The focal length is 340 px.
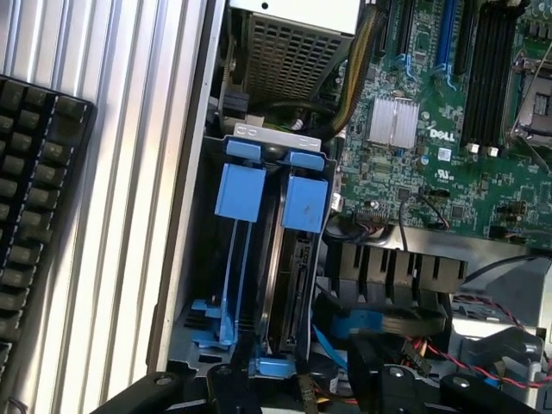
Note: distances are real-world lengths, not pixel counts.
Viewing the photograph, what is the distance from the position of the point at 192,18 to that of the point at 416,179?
0.257 m

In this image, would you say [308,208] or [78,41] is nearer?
[308,208]

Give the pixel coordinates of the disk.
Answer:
(291, 289)

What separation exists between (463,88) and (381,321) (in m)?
0.252

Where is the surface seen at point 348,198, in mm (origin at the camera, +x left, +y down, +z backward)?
(-67, -11, -312)

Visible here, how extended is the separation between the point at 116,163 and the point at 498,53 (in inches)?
14.83

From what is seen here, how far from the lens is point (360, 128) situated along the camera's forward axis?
31.0cm

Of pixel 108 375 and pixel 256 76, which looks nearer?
pixel 256 76

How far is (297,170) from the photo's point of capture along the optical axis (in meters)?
0.172

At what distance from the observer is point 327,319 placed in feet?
0.698

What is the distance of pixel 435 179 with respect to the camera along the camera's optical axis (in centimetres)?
32.3

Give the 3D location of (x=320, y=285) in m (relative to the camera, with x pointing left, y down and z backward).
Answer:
(-0.031, 0.051, -0.232)

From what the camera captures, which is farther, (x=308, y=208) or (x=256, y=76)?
(x=256, y=76)

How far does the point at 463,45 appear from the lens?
0.323m

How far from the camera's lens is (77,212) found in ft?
0.990

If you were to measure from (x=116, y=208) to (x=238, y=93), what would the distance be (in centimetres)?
18.8

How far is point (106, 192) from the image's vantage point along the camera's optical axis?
306mm

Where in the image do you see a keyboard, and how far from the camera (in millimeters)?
[35, 216], 265 millimeters

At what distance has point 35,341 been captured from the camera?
0.976 feet
